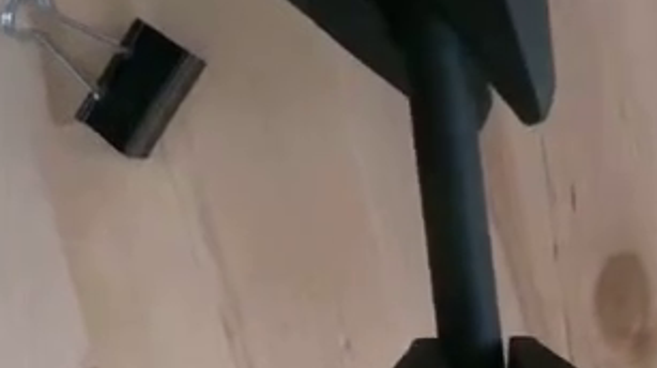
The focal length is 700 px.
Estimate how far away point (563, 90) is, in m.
0.20
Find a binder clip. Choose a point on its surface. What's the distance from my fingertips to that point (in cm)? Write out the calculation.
Where the fingertips would meet: pixel (482, 364), depth ~ 10.9 cm
Binder clip: pixel (153, 71), depth ~ 18.0 cm
Ahead = object depth - fingertip depth = 18.0 - 10.9 = 7.1 cm
Right of the fingertips ~ -7.8 cm
Down from the fingertips ~ -6.3 cm
Straight-line distance = sqrt(ahead**2 + right**2 + down**2) = sqrt(7.1**2 + (-7.8)**2 + (-6.3)**2) = 12.3 cm
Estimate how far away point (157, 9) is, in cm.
18.9
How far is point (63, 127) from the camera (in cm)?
19.1
